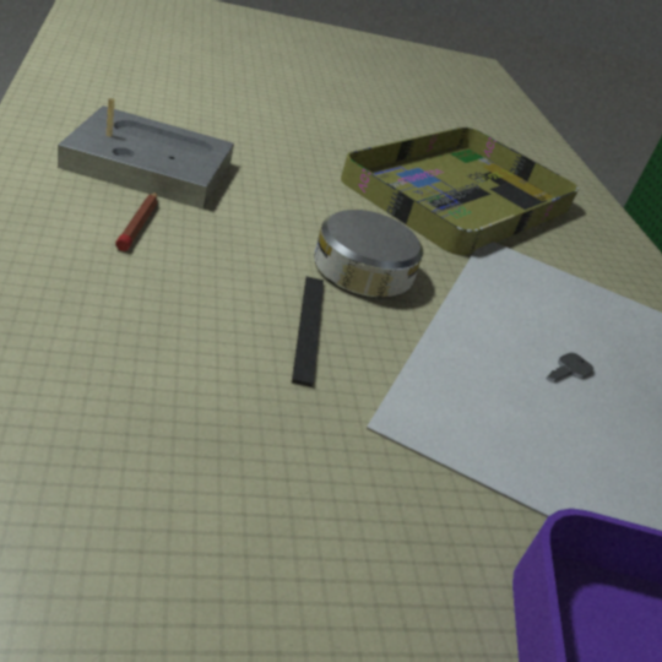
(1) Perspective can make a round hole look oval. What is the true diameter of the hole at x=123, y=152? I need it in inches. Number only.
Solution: 0.7
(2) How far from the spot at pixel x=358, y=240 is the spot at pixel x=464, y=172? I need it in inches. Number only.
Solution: 11.6
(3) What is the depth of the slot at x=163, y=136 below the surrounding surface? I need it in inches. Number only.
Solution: 0.2
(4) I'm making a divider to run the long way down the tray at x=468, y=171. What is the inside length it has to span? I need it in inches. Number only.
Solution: 8.8
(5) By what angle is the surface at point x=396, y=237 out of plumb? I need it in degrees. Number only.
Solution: 90
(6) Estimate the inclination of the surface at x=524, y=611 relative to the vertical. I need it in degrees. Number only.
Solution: 0
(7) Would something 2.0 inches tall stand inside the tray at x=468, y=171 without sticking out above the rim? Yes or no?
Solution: No.
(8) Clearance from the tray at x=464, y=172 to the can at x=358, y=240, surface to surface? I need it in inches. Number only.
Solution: 2.2
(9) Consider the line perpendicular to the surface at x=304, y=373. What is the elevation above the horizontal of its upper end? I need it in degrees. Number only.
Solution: 90
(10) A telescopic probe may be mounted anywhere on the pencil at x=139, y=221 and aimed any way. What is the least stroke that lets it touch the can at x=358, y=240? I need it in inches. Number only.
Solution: 5.3
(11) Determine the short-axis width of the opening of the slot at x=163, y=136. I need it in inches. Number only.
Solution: 1.2
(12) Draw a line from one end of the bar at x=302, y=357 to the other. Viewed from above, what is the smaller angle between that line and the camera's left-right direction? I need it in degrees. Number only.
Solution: 87
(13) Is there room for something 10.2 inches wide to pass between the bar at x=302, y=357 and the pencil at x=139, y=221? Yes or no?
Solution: No.
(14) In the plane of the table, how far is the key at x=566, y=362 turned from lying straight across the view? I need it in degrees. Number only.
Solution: 39
